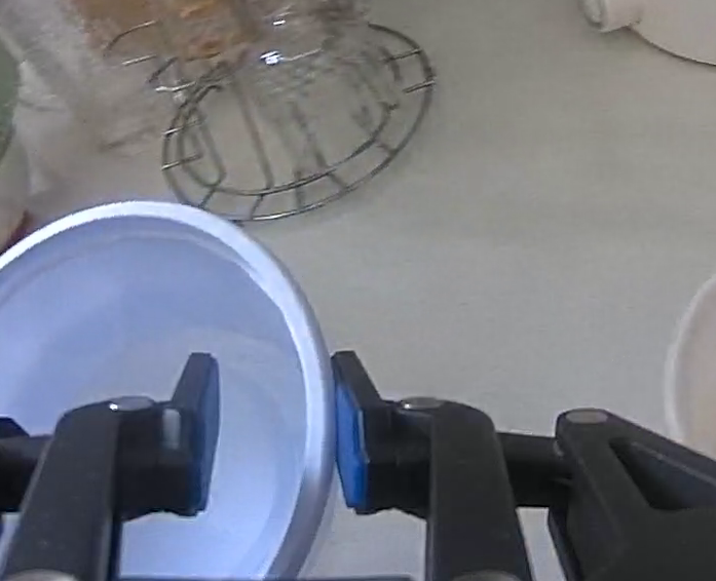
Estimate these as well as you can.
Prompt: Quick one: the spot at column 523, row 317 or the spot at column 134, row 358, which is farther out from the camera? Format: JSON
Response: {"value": "spot at column 523, row 317"}

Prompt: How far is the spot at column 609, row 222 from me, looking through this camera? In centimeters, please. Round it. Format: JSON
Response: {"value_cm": 34}

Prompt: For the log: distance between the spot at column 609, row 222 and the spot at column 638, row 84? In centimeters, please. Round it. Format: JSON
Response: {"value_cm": 9}

